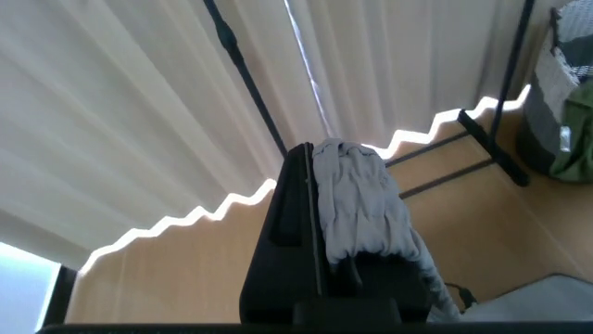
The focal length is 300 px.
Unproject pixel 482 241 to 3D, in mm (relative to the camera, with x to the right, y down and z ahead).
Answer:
(666, 260, 1030)

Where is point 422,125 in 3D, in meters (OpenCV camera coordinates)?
(0.577, -0.178, 1.305)

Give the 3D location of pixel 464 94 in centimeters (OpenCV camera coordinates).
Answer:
(71.1, -29.6, 121.5)

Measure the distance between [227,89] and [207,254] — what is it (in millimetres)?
801

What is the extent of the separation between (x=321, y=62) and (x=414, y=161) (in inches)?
24.91

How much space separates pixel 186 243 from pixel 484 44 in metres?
1.50

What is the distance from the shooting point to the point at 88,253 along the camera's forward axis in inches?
60.08

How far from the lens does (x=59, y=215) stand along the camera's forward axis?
1256 millimetres

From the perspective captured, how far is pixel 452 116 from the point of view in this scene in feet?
4.31

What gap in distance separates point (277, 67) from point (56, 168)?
0.86m

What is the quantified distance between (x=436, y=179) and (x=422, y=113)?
27.9cm

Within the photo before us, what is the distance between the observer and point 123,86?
909 millimetres

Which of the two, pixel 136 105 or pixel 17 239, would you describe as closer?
pixel 136 105

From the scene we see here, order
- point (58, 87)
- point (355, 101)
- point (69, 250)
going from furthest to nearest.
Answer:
point (69, 250) → point (355, 101) → point (58, 87)

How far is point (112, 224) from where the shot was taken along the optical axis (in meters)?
1.40

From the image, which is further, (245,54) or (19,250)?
(19,250)

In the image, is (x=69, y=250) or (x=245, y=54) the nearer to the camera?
(x=245, y=54)

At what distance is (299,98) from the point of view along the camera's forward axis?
107.1cm

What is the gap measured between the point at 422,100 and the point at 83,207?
1457 mm

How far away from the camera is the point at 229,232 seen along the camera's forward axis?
143.8 centimetres

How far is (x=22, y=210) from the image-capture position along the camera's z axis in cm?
116.7

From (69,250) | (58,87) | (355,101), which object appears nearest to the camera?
(58,87)

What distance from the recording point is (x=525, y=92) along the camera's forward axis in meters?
1.17
